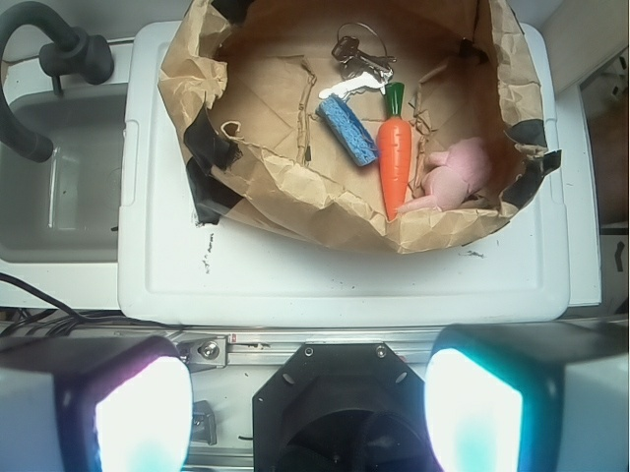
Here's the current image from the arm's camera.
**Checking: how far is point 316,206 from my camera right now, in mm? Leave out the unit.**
188

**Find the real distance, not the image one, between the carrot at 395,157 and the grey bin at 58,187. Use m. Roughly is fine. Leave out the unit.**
0.34

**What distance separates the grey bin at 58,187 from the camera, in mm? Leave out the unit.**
330

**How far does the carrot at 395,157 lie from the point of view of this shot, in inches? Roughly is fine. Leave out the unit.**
11

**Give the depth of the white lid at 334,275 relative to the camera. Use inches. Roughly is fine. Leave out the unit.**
12

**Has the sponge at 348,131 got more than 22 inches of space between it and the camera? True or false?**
False

